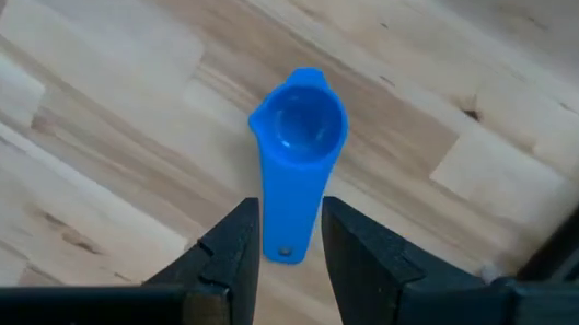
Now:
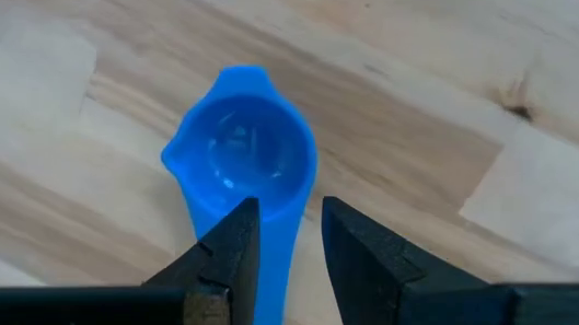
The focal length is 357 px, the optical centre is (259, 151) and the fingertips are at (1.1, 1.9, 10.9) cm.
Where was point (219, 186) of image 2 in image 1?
[281, 144]
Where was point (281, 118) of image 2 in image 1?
[329, 103]
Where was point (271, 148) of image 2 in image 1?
[317, 123]
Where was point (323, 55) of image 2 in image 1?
[356, 67]
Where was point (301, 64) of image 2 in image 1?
[341, 71]
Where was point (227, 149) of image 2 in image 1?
[289, 120]
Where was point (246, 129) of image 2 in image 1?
[304, 109]
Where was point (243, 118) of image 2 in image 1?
[303, 102]
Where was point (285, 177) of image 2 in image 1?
[322, 143]
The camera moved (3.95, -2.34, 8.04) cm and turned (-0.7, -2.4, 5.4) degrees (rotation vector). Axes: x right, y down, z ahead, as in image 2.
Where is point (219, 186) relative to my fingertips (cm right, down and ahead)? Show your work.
In image 1: (281, 144)
Lens distortion: small
Corrected for the turn = (281, 144) rotated by (0.7, 2.4, -5.4) degrees = (295, 137)
Shift in x = 295 − 219 = 76 px
Pixels from centre = 295 − 259 = 36 px
Depth = (focal length × move right − pixels from centre × move ahead) ÷ shift = (357 × 3.95 − 36 × 8.04) ÷ 76 = (1410.15 − 289.44) ÷ 76 = 1120.71 ÷ 76 = 14.7 cm
Right of the camera = (x − centre x) × depth ÷ focal length = (219 − 259) × 14.7 ÷ 357 = -1.6 cm
Down from the camera = (y − centre y) × depth ÷ focal length = (186 − 151) × 14.7 ÷ 357 = 1.4 cm
Offset = (right, down, depth) − fingertips = (-1.6, 1.4, 14.7) − (1.1, 1.9, 10.9) = (-2.7, -0.5, 3.8) cm
Is that point where the fingertips would close? no
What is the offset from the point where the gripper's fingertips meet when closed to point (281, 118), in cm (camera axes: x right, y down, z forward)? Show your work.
In image 1: (329, 103)
Lens distortion: small
Corrected for the turn = (329, 103) rotated by (0.7, 2.4, -5.4) degrees = (340, 91)
Shift in x = 340 − 281 = 59 px
Pixels from centre = 340 − 259 = 81 px
Depth = (focal length × move right − pixels from centre × move ahead) ÷ shift = (357 × 3.95 − 81 × 8.04) ÷ 59 = (1410.15 − 651.24) ÷ 59 = 758.91 ÷ 59 = 12.9 cm
Right of the camera = (x − centre x) × depth ÷ focal length = (281 − 259) × 12.9 ÷ 357 = 0.8 cm
Down from the camera = (y − centre y) × depth ÷ focal length = (118 − 151) × 12.9 ÷ 357 = -1.2 cm
Offset = (right, down, depth) − fingertips = (0.8, -1.2, 12.9) − (1.1, 1.9, 10.9) = (-0.3, -3.1, 2.0) cm
Is that point where the fingertips would close? no
